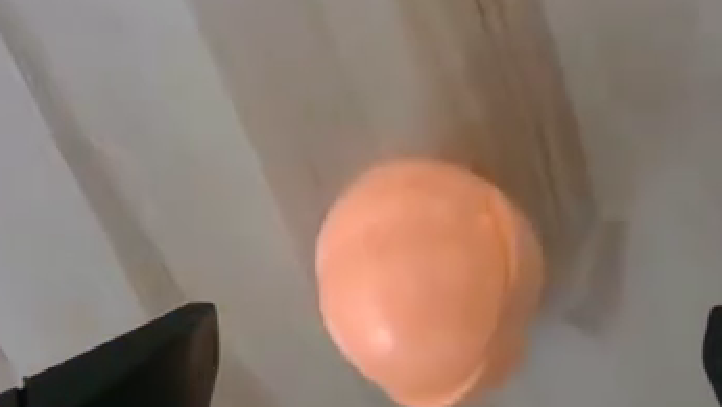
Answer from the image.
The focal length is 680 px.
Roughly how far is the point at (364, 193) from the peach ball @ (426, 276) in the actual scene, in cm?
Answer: 2.8 centimetres
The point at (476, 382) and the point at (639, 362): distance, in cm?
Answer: 7.2 centimetres
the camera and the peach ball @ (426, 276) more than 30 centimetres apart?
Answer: no
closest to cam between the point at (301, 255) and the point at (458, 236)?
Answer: the point at (458, 236)
